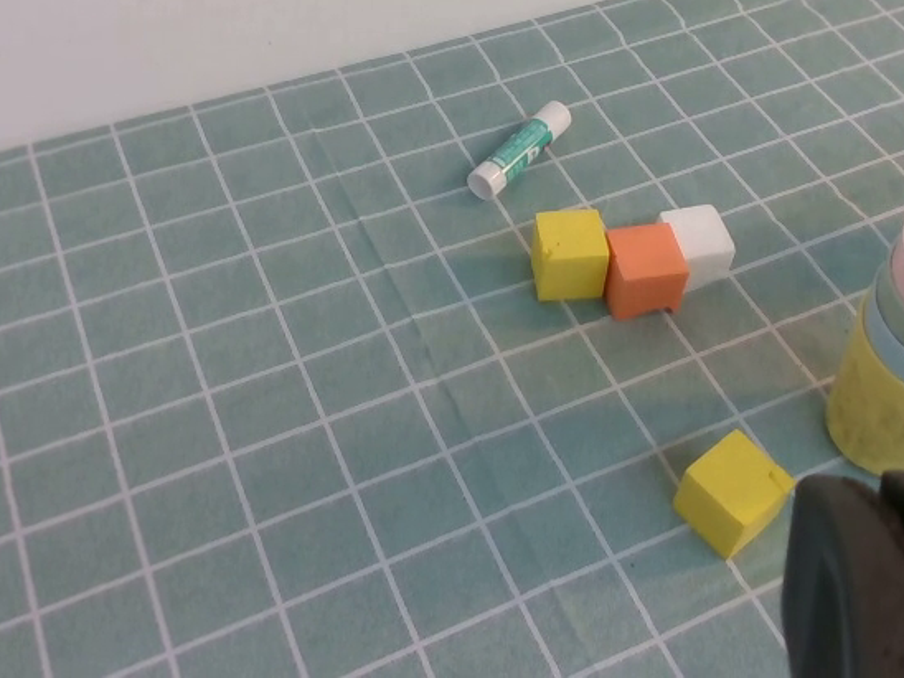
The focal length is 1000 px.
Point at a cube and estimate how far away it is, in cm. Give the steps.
Location: (705, 240)
Endpoints: (686, 208), (715, 280)
Size in the image = sqrt((715 - 686)^2 + (280 - 208)^2) = 78 px
Real size ≈ 4.2 cm
Distance from the camera = focal length * real size / size in the image = 1000 * 4.2 / 78 = 53.8 cm
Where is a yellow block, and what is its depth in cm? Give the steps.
Location: (734, 489)
Endpoints: (694, 529), (768, 456)
Size in the image = sqrt((768 - 694)^2 + (529 - 456)^2) = 104 px
Real size ≈ 4.7 cm
Distance from the camera = focal length * real size / size in the image = 1000 * 4.7 / 104 = 45.2 cm
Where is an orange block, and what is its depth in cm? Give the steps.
Location: (649, 269)
Endpoints: (638, 227), (650, 310)
Size in the image = sqrt((650 - 638)^2 + (310 - 227)^2) = 84 px
Real size ≈ 4.4 cm
Distance from the camera = focal length * real size / size in the image = 1000 * 4.4 / 84 = 52.4 cm
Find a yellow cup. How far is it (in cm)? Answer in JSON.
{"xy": [885, 423], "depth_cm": 44.2}
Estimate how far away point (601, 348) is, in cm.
51.9
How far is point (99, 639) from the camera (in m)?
0.417
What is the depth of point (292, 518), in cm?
45.4
